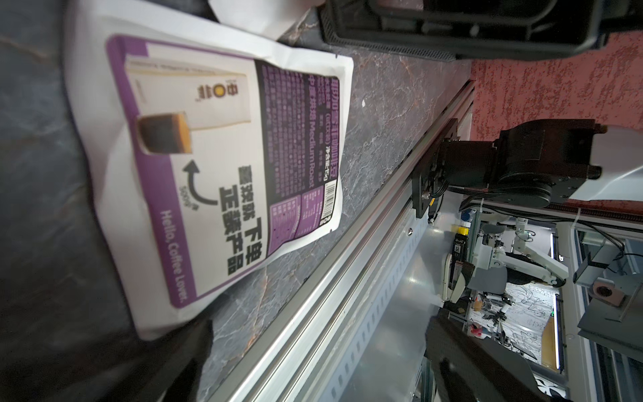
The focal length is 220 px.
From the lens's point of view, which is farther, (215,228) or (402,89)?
(402,89)

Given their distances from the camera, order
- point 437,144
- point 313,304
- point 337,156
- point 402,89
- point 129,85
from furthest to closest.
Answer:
point 437,144, point 402,89, point 313,304, point 337,156, point 129,85

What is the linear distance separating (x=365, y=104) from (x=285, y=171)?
10.2cm

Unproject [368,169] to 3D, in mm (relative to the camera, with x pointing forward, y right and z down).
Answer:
(193, 42, -24)

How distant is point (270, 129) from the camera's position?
0.092m

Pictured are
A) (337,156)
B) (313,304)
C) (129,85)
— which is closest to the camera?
(129,85)

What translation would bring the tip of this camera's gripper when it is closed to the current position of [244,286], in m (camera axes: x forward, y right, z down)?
(0.017, -0.037, -0.010)

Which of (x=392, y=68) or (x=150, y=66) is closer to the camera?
(x=150, y=66)

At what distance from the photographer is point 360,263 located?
8.11 inches

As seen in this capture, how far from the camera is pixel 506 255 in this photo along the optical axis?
107.3 cm

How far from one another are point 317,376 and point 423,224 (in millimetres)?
255

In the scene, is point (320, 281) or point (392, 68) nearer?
point (320, 281)

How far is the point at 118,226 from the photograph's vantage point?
6.9 cm

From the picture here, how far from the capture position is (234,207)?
8.8cm

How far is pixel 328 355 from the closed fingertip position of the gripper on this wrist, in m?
0.112

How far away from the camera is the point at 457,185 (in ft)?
1.018

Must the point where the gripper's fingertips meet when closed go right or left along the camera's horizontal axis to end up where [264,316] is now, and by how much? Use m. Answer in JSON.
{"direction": "left", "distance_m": 0.030}

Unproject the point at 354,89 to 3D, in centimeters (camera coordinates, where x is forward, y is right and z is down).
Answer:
(15.8, 2.5, -7.2)

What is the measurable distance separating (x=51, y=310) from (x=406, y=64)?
266mm

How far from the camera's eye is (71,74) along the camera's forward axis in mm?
58

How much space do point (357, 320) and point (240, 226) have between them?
17.2cm

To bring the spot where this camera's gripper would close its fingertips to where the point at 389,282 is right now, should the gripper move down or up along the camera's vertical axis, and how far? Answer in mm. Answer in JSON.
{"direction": "down", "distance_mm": 43}

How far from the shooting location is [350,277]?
0.196 m

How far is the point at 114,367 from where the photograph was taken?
75 mm

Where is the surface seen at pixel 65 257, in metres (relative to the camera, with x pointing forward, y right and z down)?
(0.063, -0.071, 0.015)

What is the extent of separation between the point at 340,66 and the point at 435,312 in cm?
65.4
